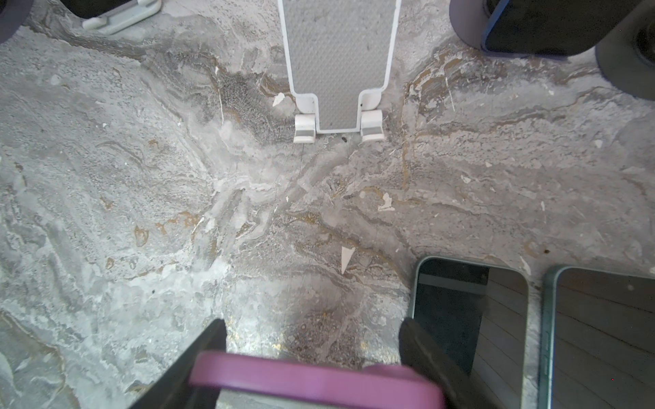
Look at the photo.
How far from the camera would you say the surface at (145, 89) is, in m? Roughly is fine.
About 0.21 m from the camera.
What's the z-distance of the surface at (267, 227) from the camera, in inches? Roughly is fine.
7 in, roughly.
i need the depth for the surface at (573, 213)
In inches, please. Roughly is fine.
It's roughly 6 in from the lens.
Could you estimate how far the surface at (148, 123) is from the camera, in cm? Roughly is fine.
Depth: 20 cm.
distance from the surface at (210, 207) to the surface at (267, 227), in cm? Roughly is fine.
Looks like 5 cm.
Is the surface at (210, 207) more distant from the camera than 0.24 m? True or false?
False
